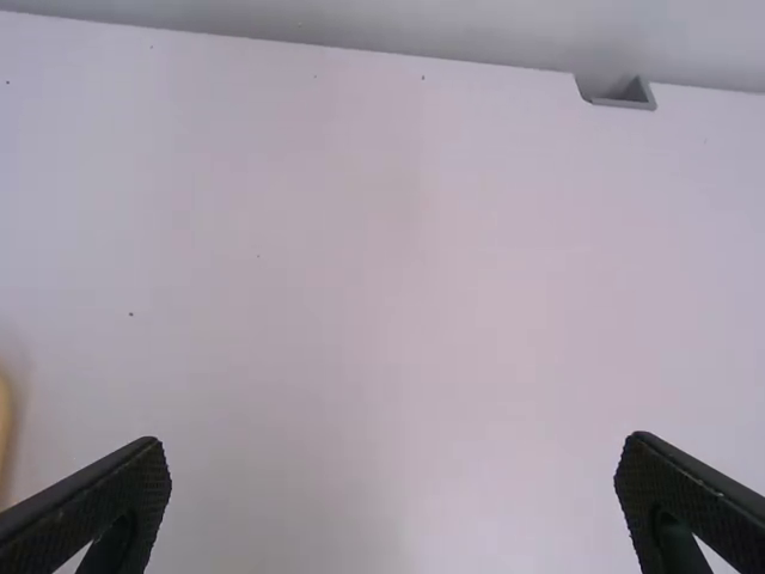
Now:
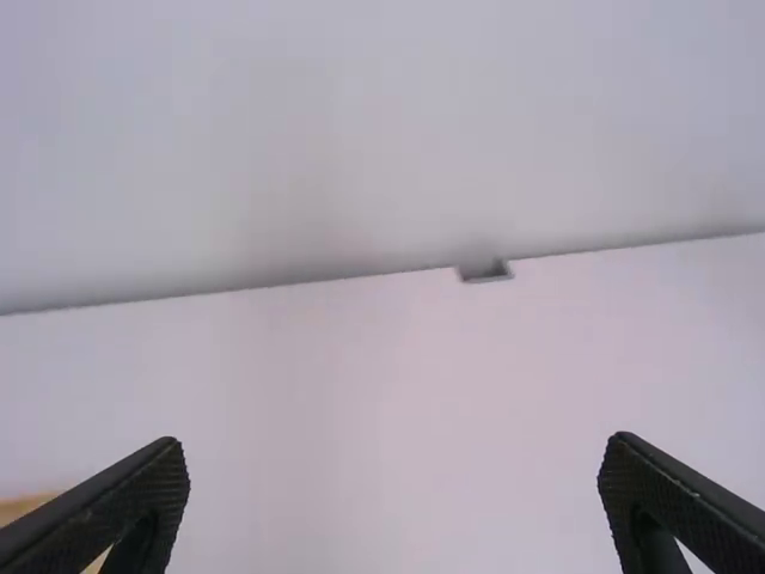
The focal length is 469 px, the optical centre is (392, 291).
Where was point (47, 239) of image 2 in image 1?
out of view
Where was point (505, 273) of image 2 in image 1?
[644, 99]
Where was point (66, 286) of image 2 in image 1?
out of view
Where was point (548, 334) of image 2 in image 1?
[699, 202]
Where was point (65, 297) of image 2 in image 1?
out of view
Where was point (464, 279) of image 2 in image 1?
[585, 97]
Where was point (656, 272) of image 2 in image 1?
out of view
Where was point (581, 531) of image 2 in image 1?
hidden
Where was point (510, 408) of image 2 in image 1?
[648, 304]
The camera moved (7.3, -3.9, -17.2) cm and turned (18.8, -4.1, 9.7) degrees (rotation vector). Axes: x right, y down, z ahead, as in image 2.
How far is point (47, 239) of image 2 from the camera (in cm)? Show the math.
Same point in image 1: out of view, so can't triangulate
Depth: about 44.6 cm
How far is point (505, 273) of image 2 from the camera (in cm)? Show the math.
Same point in image 1: (644, 99)
Lens distortion: small
Corrected for the turn = (644, 99) rotated by (-18.8, 4.1, -9.7) degrees = (642, 219)
Shift in x = 642 - 505 = 137 px
Pixels from centre = 642 - 392 = 250 px
Depth = (focal length * move right - pixels from centre * move ahead) / shift = (469 * 7.3 - 250 * (-17.2)) / 137 = (3423.7 - (-4300)) / 137 = 7723.7 / 137 = 56.4 cm
